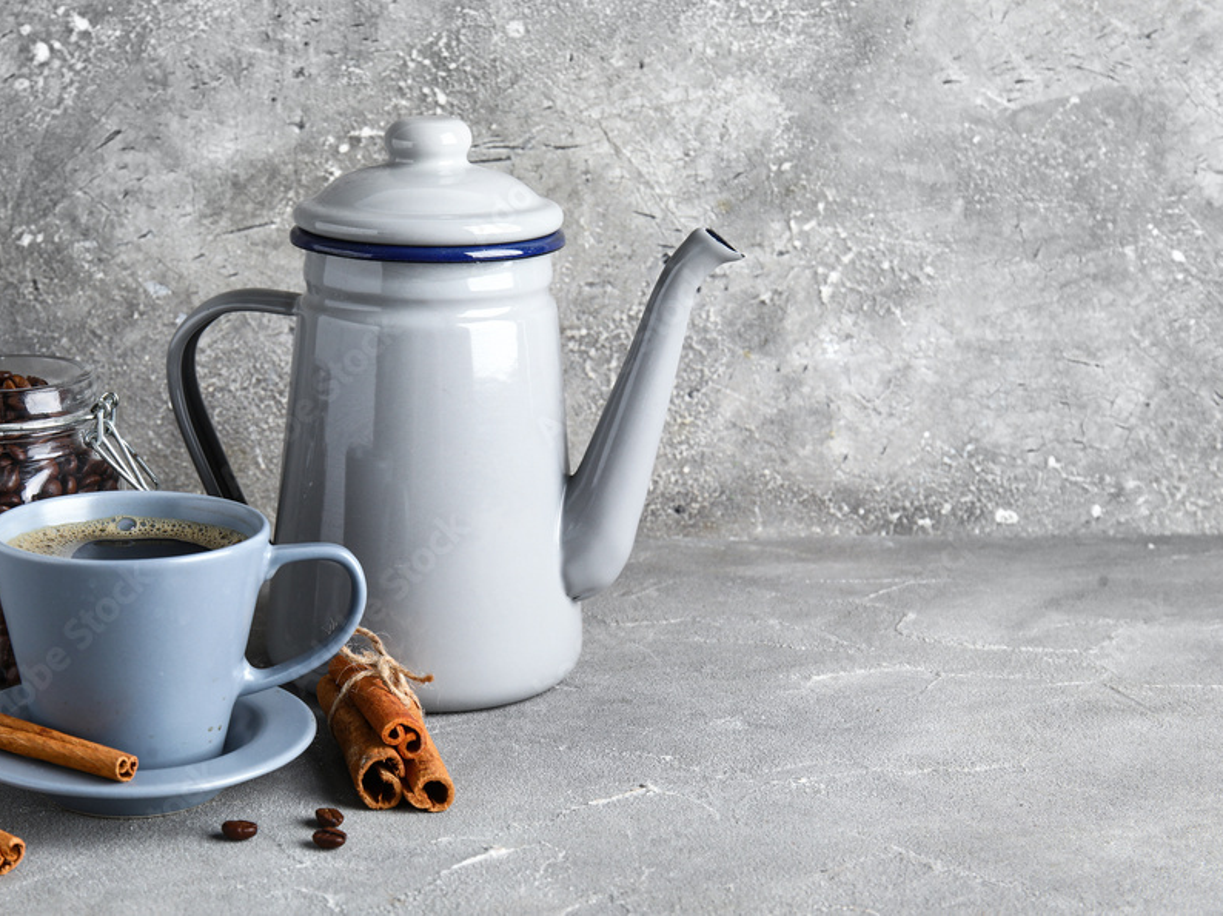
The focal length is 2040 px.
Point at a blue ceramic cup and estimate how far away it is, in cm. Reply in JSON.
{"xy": [147, 618], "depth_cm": 67.9}
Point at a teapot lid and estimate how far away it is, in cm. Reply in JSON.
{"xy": [428, 196], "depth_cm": 74.6}
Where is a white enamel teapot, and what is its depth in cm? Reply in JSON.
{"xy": [447, 422], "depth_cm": 75.8}
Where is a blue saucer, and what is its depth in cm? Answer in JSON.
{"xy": [168, 787], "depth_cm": 67.5}
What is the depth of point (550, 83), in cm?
93.2
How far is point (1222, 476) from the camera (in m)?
0.994
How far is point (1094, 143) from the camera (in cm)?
95.1
